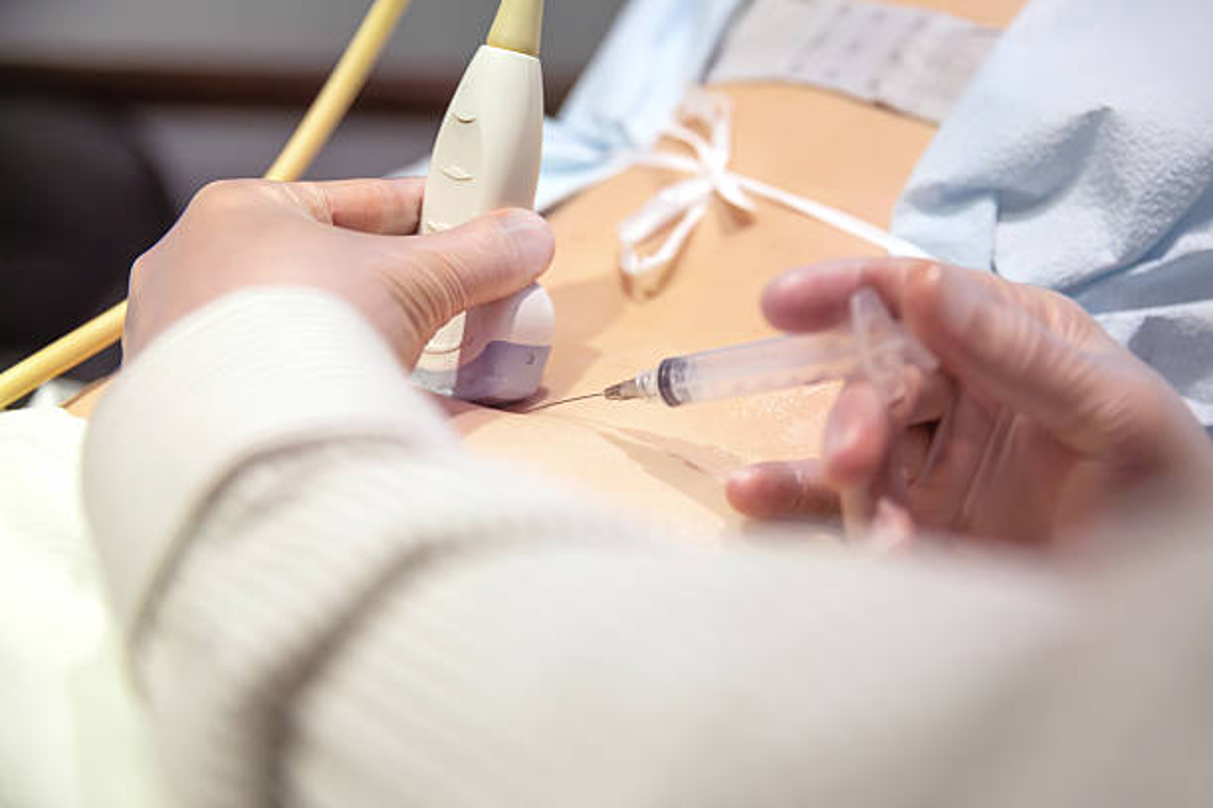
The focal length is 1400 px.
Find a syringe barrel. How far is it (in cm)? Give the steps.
Location: (756, 367)
Edge pixels: (657, 385), (855, 351)
Size in pixels = sqrt((855 - 657)**2 + (385 - 351)**2) = 201 px
Real size ~ 5.6 cm
Depth = focal length * real size / size in pixels = 1400 * 5.6 / 201 = 39.0 cm
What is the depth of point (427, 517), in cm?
27.2
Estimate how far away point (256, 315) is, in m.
0.319
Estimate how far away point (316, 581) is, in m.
0.268
